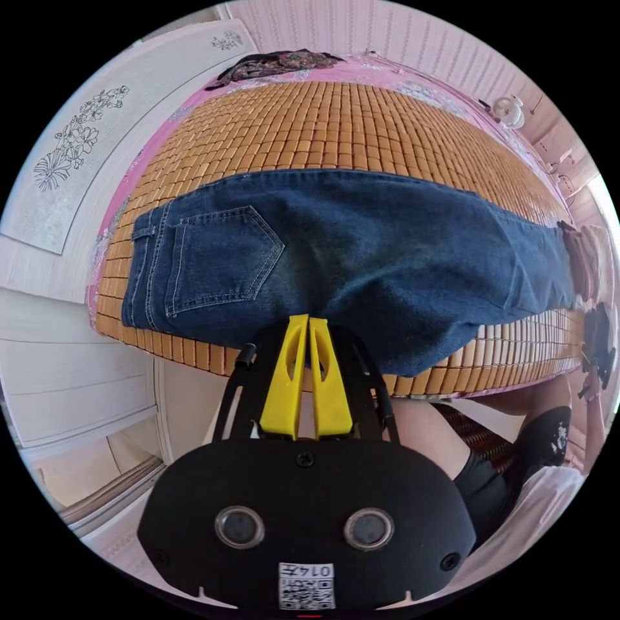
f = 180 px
**Please give distance of the point at (263, 399) from the point at (449, 371).
A. 8.9 inches
B. 3.4 inches
C. 2.1 inches
D. 5.5 inches**
A. 8.9 inches

**Guess how far the point at (186, 342) is from the lens.
A. 8.0 inches
B. 11.8 inches**
A. 8.0 inches

**Tell me how far into the scene the point at (434, 388) sits, measured from the camera.
A. 7.3 inches
B. 4.6 inches**
A. 7.3 inches

**Does the point at (159, 376) appear closer to the camera than the point at (273, 165) in this picture?
A. Yes
B. No**
B. No

**The point at (449, 371) and the point at (263, 399): which one is nearer to the camera?
A. the point at (449, 371)
B. the point at (263, 399)**
B. the point at (263, 399)

**Not the pixel distance, the real one: how far is the point at (434, 388) from the point at (196, 406)?
A. 17.8 inches
B. 37.9 inches**
B. 37.9 inches

**Kindly provide the distance between the point at (186, 342) and the point at (273, 165).
A. 24.1 inches
B. 5.2 inches
C. 11.1 inches**
C. 11.1 inches

**Depth estimate for the point at (196, 406), please.
A. 13.3 inches
B. 60.4 inches
C. 28.3 inches**
C. 28.3 inches

